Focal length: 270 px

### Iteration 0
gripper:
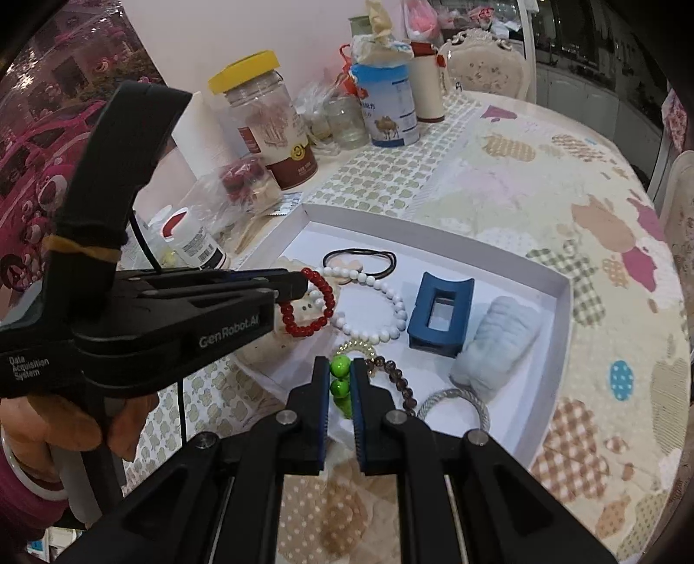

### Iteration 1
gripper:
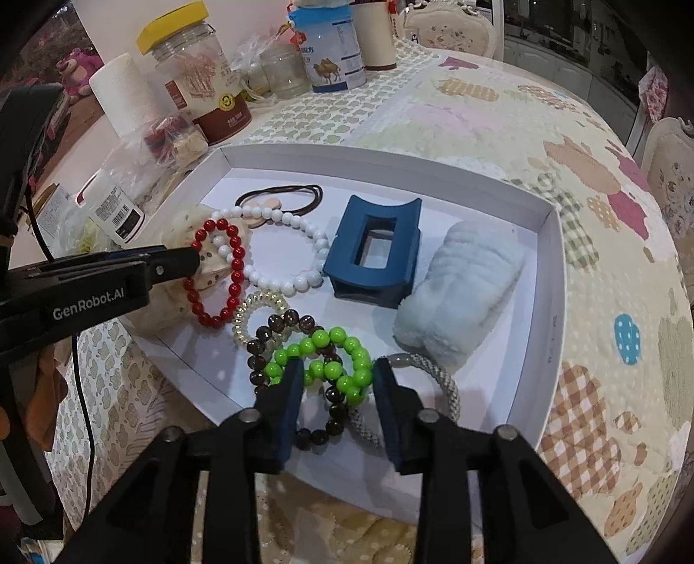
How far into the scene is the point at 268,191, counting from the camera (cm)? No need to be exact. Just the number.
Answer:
23
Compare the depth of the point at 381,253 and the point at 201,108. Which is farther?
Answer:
point at 201,108
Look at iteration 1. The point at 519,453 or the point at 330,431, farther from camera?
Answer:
point at 330,431
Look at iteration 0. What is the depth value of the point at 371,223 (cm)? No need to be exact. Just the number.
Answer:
30
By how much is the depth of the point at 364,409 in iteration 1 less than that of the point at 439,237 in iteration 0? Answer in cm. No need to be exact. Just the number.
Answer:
12
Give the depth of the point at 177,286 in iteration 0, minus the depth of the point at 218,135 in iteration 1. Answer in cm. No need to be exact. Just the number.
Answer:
-21
